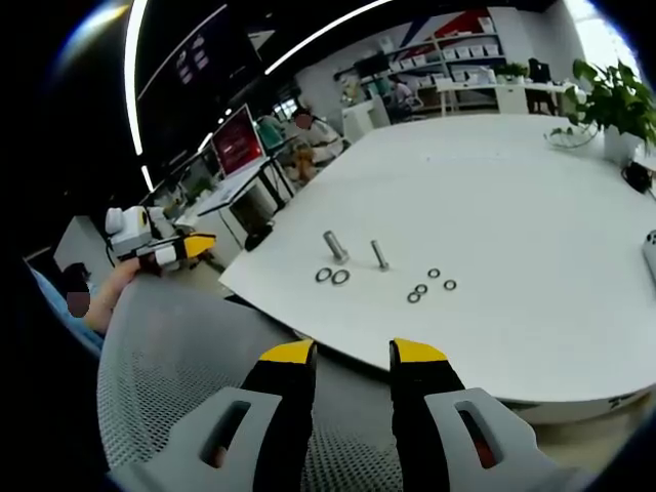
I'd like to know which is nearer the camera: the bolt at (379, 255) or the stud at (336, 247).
The bolt

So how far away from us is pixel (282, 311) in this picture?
About 38.7 centimeters

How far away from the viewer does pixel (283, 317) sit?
About 37.6 centimeters

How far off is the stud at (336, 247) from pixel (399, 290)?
About 14.5 centimeters

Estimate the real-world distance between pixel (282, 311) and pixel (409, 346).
About 33.7 centimeters

